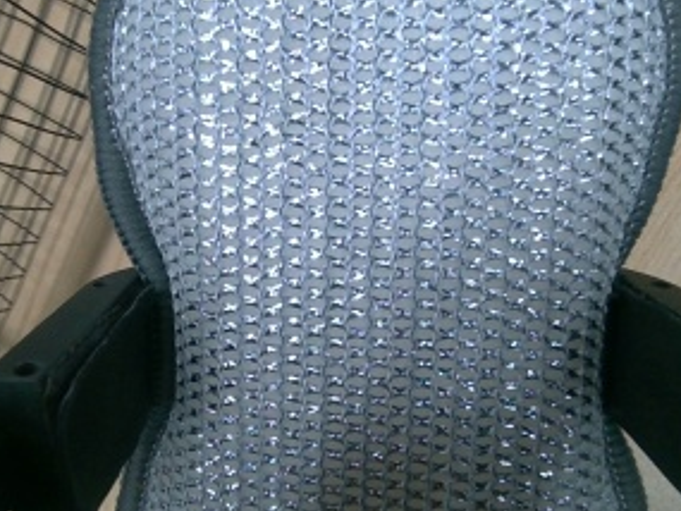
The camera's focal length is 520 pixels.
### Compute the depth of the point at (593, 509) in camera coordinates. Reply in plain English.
Maybe 8.5 cm.

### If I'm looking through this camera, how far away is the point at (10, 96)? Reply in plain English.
Approximately 18.2 cm.

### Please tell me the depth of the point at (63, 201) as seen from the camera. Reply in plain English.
About 18.9 cm.

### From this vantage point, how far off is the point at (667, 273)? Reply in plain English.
About 16.2 cm from the camera.

